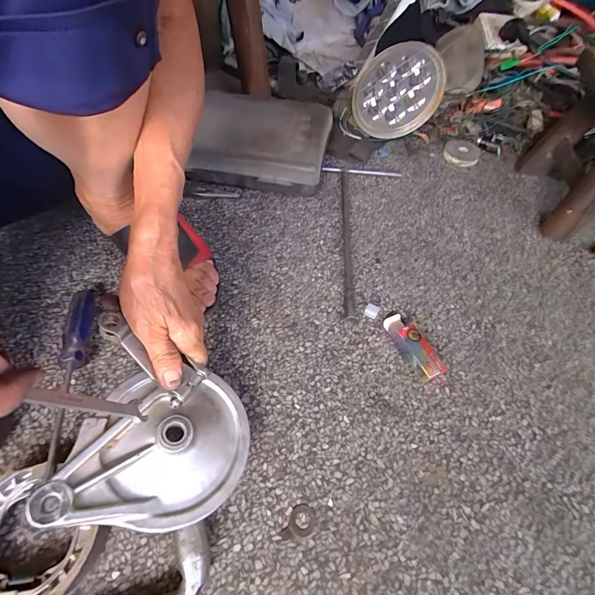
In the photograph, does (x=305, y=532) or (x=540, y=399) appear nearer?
(x=305, y=532)

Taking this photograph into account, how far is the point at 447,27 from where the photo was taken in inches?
26.28

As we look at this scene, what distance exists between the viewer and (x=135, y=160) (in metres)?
0.310

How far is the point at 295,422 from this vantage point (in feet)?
1.166

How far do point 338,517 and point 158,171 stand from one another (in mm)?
339

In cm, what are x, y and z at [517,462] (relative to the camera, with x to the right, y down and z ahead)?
(22.5, 17.0, 35.3)

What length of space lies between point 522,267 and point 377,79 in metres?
0.416

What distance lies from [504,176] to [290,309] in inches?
19.68

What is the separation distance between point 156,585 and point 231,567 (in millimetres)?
59

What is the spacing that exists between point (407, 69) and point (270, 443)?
25.58 inches

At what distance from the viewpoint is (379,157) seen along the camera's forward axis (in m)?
0.629

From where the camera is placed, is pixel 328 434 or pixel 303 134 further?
pixel 303 134

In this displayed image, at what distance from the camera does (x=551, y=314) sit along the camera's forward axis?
463 mm

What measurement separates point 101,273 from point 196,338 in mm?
236

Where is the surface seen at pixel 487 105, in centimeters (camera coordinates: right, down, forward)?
(36.9, -37.3, 67.0)

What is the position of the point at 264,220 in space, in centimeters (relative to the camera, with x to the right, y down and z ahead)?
(-5.0, -11.5, 51.7)

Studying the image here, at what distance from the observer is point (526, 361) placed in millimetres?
417

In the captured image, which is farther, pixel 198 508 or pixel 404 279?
pixel 404 279

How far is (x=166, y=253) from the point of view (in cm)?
27.6

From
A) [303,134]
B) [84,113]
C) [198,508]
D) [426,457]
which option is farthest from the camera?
[303,134]

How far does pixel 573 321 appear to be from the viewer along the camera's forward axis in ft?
1.503

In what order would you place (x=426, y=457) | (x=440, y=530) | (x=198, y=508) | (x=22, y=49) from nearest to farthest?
(x=22, y=49) → (x=198, y=508) → (x=440, y=530) → (x=426, y=457)

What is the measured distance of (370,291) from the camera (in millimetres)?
456
